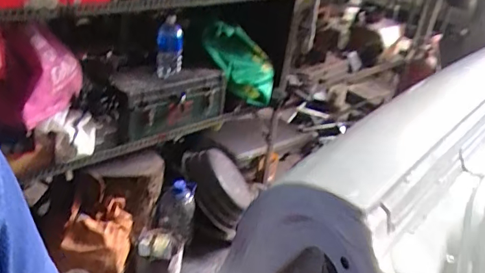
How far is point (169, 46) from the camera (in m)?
1.556
